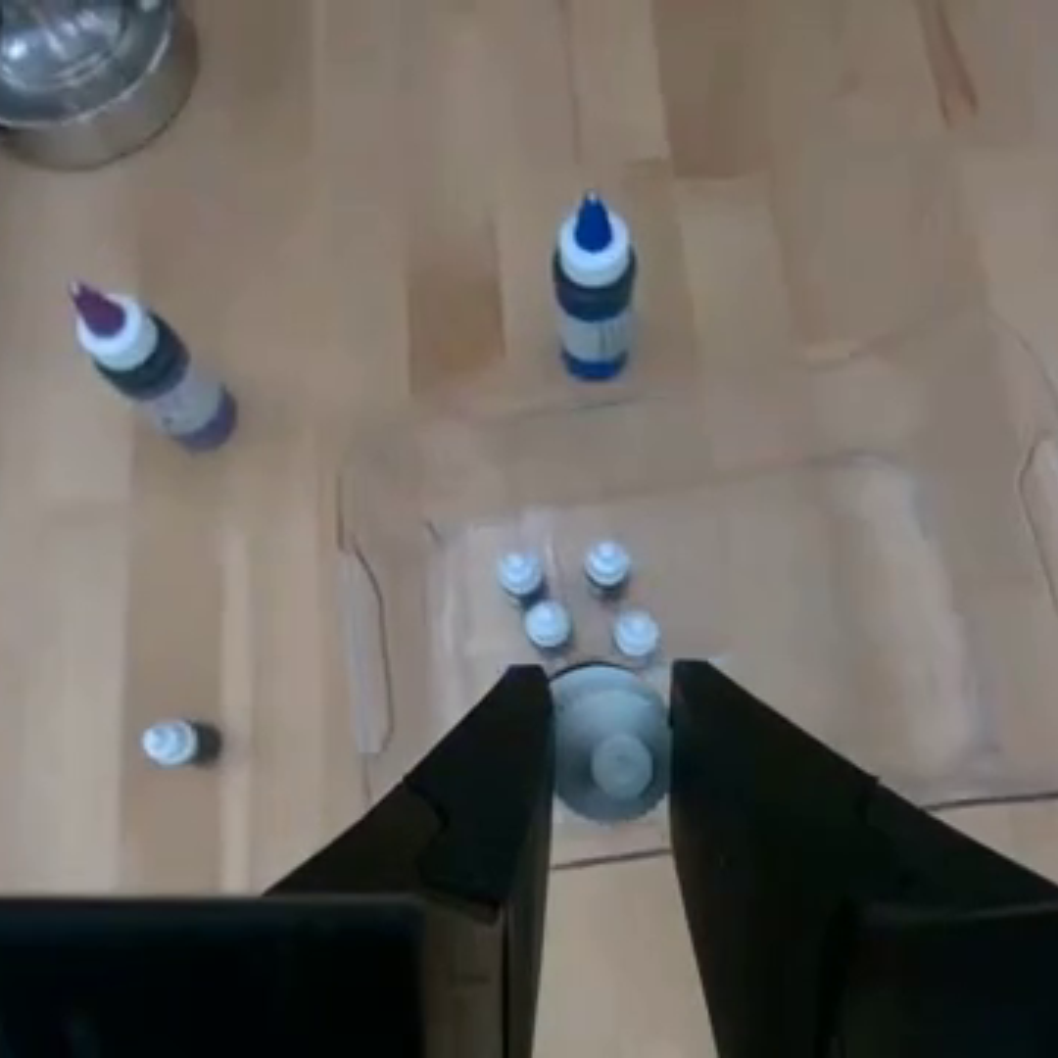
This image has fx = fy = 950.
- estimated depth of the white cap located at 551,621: 15 inches
